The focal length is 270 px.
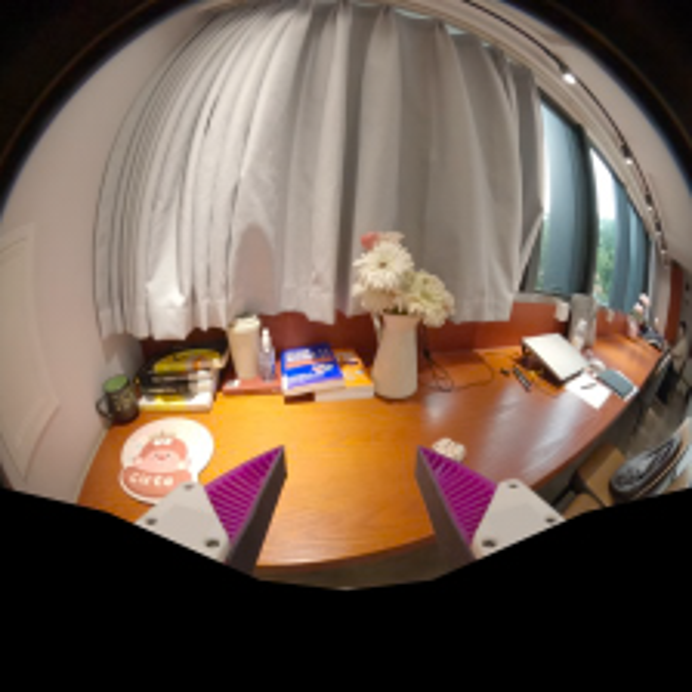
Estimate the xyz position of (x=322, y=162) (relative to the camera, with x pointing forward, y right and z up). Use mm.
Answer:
(493, -52, 401)

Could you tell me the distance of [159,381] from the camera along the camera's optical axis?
1.851 feet

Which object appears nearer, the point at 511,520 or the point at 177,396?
the point at 511,520

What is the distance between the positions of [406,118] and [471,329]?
2.508 ft

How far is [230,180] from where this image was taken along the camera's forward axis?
446 millimetres

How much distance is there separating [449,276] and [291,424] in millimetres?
566

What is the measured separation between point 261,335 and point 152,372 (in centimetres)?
31.9

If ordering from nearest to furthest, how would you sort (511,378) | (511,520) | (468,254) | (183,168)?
1. (511,520)
2. (183,168)
3. (468,254)
4. (511,378)

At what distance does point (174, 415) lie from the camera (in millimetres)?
539

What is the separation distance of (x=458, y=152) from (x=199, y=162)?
2.176ft

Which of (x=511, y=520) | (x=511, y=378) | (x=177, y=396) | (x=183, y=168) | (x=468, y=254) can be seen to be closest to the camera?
(x=511, y=520)

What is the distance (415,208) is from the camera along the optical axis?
71.4 centimetres

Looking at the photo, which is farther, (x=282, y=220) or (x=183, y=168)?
(x=282, y=220)

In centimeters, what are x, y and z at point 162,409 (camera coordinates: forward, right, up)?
(54.0, -45.6, -15.9)

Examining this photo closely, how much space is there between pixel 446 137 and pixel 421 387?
0.743m

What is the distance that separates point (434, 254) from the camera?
73.6 cm

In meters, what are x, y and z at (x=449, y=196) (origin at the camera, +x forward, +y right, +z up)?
(0.632, 0.287, 0.416)

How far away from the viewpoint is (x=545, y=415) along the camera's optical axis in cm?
57.7

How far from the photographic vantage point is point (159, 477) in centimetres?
35.3

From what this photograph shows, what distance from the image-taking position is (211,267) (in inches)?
19.96

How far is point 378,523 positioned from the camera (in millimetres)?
345

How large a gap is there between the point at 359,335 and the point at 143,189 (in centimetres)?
73.8

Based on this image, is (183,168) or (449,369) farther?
(449,369)
